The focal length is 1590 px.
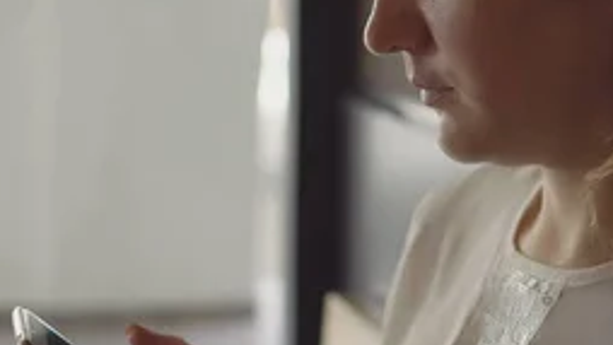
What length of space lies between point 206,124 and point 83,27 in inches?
16.3

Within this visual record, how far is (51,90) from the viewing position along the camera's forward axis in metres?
4.01

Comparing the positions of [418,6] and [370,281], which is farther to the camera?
[370,281]

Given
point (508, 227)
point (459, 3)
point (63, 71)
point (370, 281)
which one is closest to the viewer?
point (459, 3)

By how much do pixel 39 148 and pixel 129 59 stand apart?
0.33 meters

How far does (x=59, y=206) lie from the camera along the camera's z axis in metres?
4.09

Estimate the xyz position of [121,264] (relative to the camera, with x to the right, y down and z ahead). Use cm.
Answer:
(-49, 24, 415)

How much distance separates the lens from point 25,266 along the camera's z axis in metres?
4.09

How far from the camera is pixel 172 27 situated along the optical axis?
13.3 feet

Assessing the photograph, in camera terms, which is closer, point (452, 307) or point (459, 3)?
point (459, 3)

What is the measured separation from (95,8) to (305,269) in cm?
216

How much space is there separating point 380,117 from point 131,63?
2.36 metres

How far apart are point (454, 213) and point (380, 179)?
0.61 m

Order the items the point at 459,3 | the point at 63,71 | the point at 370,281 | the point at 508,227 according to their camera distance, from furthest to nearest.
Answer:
the point at 63,71
the point at 370,281
the point at 508,227
the point at 459,3

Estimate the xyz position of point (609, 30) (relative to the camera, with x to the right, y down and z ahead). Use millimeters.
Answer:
(171, -81, 913)

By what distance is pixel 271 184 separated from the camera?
4786 millimetres

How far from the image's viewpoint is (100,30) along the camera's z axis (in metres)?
4.00

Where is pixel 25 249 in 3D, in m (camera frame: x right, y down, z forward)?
(-0.73, 0.20, 4.09)

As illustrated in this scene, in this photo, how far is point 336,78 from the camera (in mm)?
1880

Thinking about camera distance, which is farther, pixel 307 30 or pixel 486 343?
pixel 307 30

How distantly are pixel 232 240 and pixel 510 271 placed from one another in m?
3.20

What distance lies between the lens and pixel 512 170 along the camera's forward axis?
1.15 meters

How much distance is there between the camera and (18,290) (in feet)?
13.4
